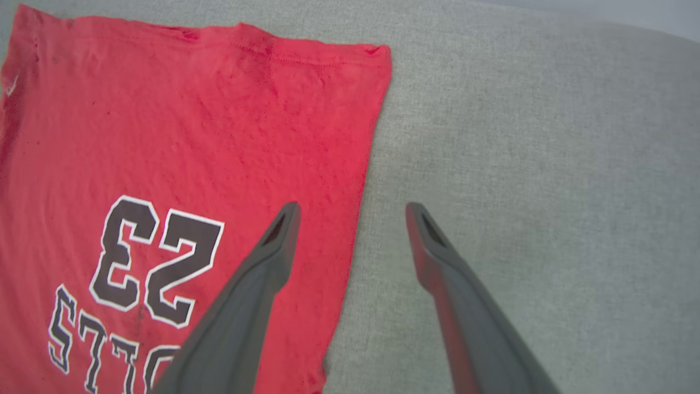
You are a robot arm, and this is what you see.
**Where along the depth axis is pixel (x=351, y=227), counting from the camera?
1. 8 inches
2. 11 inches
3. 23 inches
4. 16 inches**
1

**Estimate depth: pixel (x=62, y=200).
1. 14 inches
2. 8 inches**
2

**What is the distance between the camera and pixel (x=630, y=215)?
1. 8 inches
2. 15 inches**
1

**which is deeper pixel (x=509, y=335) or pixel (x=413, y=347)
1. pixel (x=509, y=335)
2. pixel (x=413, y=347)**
2

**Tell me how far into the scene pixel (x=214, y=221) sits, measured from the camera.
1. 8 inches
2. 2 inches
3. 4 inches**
1

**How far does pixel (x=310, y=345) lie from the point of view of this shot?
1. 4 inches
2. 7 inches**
2

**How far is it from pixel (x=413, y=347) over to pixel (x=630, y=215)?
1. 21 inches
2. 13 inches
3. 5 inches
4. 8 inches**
4

